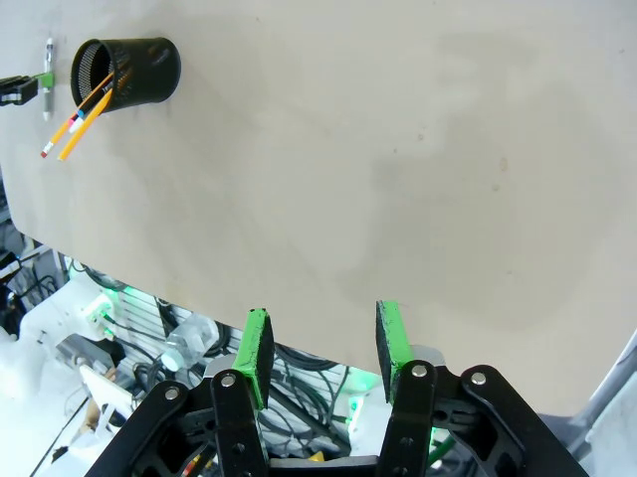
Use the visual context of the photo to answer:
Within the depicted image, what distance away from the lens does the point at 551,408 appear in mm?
375

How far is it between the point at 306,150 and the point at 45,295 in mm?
3377

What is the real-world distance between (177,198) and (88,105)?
166mm

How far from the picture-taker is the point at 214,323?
0.707 m

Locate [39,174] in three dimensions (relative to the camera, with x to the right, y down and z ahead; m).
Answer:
(-0.530, -0.137, 0.525)

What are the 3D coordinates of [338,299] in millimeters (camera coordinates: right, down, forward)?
(22, 60, 407)

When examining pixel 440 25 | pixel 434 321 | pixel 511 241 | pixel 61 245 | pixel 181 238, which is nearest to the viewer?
pixel 440 25

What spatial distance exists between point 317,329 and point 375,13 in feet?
1.163

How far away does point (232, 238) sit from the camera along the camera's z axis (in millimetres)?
421

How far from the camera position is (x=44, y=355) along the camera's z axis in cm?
61.8

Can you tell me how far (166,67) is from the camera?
1.082 ft

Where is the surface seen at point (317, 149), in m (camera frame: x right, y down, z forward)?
(-0.002, -0.094, 0.340)

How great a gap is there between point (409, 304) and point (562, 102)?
257mm

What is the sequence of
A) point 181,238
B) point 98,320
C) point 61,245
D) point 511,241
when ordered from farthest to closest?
1. point 98,320
2. point 61,245
3. point 181,238
4. point 511,241

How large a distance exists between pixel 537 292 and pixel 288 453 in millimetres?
789

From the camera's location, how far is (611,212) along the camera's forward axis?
26.1 cm

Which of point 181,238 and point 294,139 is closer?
point 294,139

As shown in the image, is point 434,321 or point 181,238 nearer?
point 434,321

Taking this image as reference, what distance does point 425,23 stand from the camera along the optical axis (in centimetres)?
25.5

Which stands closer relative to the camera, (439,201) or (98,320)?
(439,201)

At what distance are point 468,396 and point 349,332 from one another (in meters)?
0.339

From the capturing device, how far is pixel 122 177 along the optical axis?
0.445 metres

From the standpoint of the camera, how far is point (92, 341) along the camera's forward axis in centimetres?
87.0
